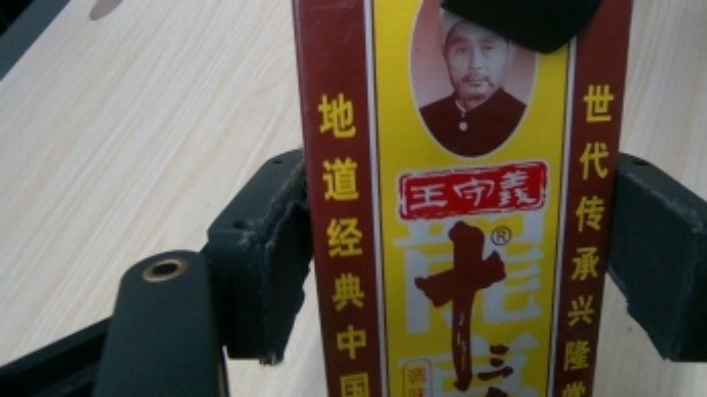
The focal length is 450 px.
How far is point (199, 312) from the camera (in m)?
0.056
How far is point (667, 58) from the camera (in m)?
0.174
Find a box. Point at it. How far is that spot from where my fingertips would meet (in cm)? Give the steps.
Where the fingertips would meet: pixel (452, 181), depth ~ 11.4 cm
Box: pixel (460, 125), depth ~ 7.6 cm
Ahead = object depth - fingertip depth = 7.6 - 11.4 = -3.8 cm
Right of the fingertips ~ -0.2 cm
Down from the fingertips ~ -1.2 cm
Distance = sqrt(ahead**2 + right**2 + down**2) = sqrt((-3.8)**2 + (-0.2)**2 + (-1.2)**2) = 4.0 cm
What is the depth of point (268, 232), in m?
0.071
